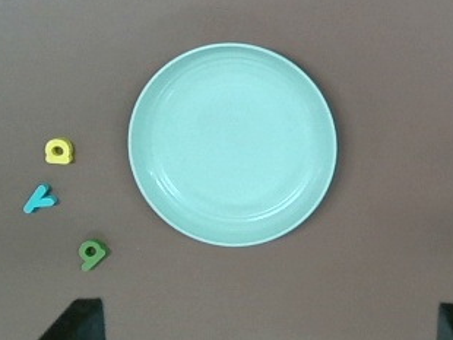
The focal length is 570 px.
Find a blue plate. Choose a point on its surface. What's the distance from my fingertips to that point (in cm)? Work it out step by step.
Where the fingertips would meet: pixel (276, 315), depth ≈ 16.4 cm
Blue plate: pixel (233, 129), depth ≈ 55.4 cm
Forward = object depth - fingertip depth = 55.4 - 16.4 = 39.0 cm
Right of the fingertips ≈ -6.8 cm
Down from the fingertips ≈ -4.1 cm
Distance = √(forward² + right² + down²) = √(39.0² + (-6.8)² + (-4.1)²) = 39.8 cm
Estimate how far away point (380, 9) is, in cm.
53.7
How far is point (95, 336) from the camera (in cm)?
14.5
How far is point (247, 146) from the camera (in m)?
0.557
